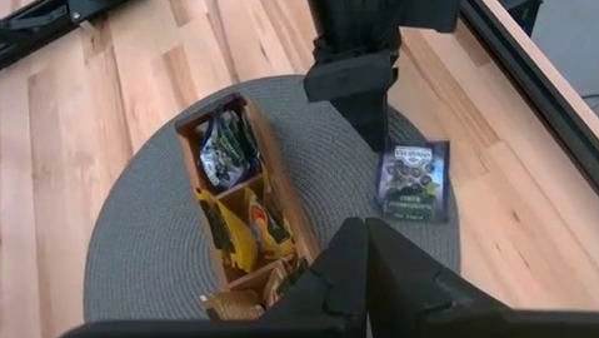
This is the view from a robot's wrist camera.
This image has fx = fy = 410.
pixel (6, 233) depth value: 49.3 centimetres
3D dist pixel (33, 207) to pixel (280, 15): 37.0 centimetres
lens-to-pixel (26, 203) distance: 50.1 centimetres
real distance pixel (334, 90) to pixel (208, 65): 27.4 centimetres
